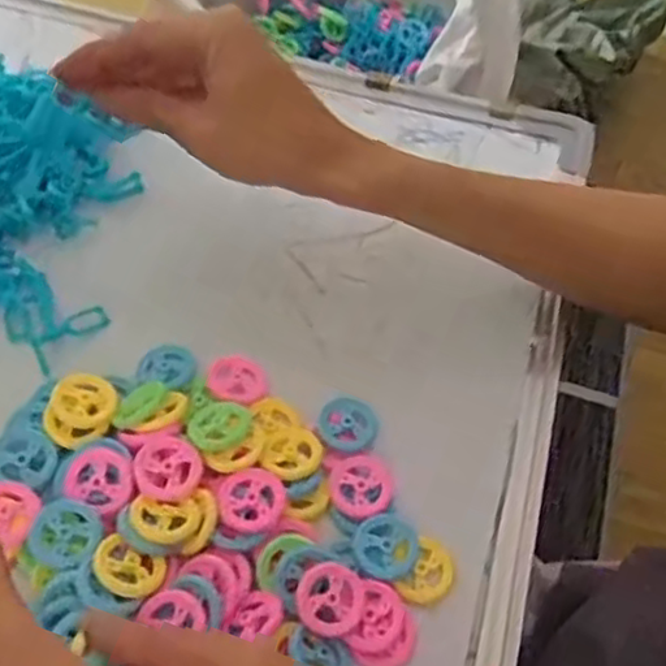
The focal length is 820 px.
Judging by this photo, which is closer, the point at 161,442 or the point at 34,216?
the point at 161,442

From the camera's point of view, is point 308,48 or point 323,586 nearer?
point 323,586

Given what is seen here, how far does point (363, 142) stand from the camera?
39.2 centimetres

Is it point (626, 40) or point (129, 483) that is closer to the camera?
point (129, 483)

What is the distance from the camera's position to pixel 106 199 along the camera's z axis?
0.474m

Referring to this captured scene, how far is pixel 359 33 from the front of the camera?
2.543ft

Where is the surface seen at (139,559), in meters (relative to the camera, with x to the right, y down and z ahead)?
(-0.081, 0.096, 0.345)

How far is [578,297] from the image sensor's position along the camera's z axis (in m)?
0.411

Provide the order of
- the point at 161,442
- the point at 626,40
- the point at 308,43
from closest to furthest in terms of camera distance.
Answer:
the point at 161,442
the point at 308,43
the point at 626,40

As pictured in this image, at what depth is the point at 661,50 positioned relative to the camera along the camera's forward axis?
1321mm

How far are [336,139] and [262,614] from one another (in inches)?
8.52

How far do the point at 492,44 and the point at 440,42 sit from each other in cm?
4.9

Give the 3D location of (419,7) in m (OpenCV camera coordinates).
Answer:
(0.086, -0.321, 0.814)

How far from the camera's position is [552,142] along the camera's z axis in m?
0.522

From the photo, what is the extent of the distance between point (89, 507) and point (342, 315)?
17.1cm

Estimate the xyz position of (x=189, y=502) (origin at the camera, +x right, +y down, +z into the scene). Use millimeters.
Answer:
(-64, 76, 364)

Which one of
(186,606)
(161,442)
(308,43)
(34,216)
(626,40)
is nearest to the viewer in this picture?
(186,606)

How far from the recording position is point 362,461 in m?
0.388

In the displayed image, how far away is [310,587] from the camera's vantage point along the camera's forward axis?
346 mm

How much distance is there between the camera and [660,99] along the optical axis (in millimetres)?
1192

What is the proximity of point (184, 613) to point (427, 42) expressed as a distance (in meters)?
0.606

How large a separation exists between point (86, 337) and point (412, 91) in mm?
266

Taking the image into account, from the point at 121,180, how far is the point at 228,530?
22.2 centimetres
